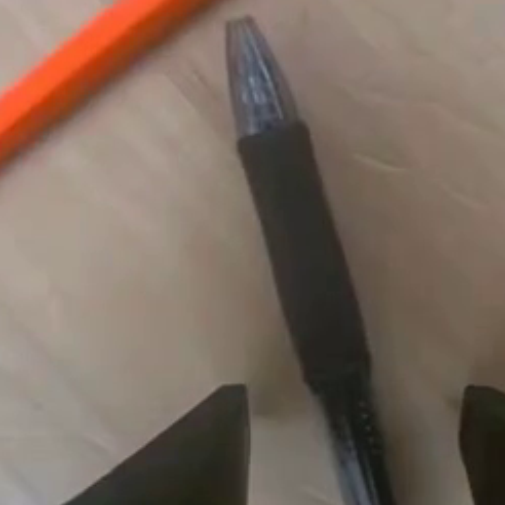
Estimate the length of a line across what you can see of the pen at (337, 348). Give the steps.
Real size ≈ 1.1 cm
Opposite edges: (298, 358), (365, 341)
Size in pixels = √((365 - 298)² + (358 - 341)²) = 69 px
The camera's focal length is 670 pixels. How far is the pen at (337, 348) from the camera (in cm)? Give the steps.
Distance = focal length × real size / size in pixels = 670 × 1.1 / 69 = 10.7 cm
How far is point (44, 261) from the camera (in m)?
0.11
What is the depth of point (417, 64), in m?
0.10
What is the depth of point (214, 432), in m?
0.08
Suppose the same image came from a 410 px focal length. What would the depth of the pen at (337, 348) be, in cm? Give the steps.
Distance = focal length × real size / size in pixels = 410 × 1.1 / 69 = 6.5 cm
